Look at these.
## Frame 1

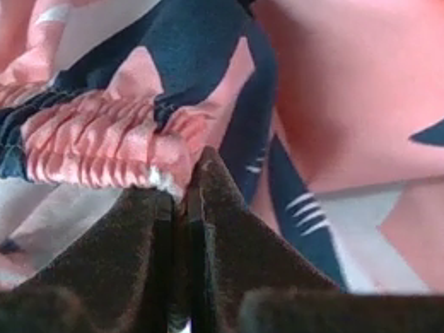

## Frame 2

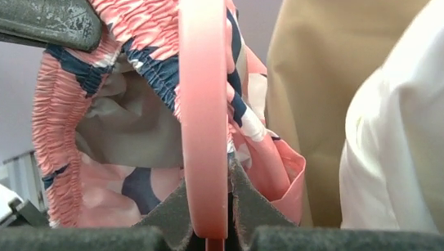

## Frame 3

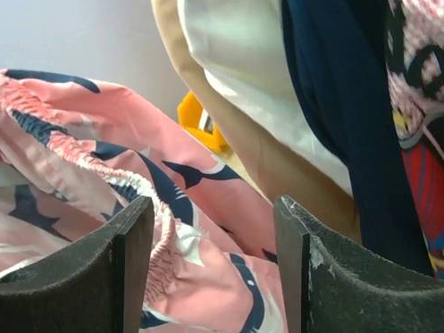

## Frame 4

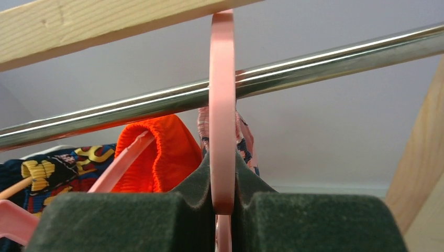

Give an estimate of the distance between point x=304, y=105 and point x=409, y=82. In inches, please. ~7.5 inches
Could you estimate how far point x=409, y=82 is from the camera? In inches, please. ~16.5 inches
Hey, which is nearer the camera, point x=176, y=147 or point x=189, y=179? point x=189, y=179
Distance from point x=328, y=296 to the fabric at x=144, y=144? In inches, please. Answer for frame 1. ~3.8 inches
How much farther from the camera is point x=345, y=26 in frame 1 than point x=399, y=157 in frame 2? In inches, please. 1.5 inches
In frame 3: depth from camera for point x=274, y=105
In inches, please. ~10.7 inches
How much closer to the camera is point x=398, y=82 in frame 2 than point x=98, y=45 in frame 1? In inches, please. 1.9 inches
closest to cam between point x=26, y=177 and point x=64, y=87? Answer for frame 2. point x=64, y=87
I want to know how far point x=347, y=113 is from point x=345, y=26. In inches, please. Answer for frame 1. ~0.8 inches
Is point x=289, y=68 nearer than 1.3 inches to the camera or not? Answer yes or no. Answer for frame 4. no
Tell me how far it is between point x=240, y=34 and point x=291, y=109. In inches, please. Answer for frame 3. ~2.9 inches
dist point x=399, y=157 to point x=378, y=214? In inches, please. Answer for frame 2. ~1.4 inches
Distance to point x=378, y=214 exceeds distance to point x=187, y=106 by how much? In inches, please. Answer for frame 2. ~3.3 inches
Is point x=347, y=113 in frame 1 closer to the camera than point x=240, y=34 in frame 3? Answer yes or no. yes
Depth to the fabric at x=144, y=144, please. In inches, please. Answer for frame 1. ~5.1 inches
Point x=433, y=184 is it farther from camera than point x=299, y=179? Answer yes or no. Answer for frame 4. no
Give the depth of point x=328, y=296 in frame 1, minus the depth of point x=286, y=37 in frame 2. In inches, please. -5.3 inches
